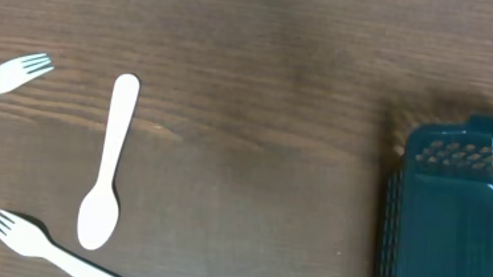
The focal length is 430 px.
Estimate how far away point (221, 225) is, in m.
0.377
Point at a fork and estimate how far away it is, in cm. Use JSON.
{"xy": [25, 68], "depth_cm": 39.7}
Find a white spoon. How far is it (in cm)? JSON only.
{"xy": [100, 207], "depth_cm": 37.8}
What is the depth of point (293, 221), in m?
0.377
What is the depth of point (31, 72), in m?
0.397
